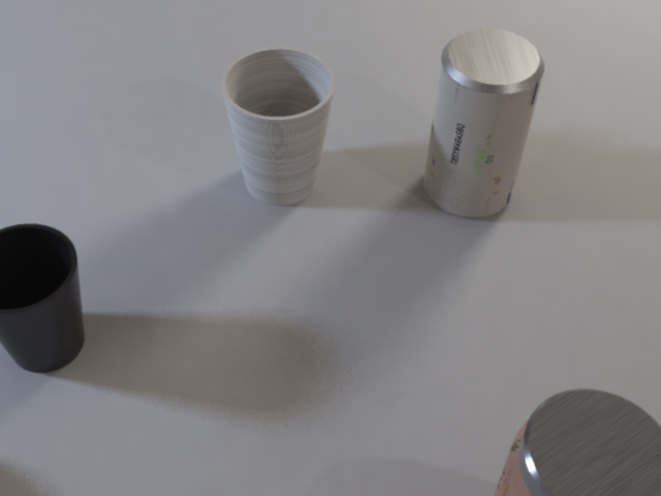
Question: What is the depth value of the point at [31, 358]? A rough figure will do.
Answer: I'd say 21 inches.

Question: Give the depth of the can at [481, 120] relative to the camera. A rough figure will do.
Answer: Around 23 inches.

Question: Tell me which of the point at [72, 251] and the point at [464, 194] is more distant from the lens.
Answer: I think the point at [464, 194].

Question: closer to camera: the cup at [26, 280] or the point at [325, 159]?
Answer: The cup at [26, 280] is closest.

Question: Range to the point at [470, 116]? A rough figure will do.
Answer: Its depth is about 23 inches.

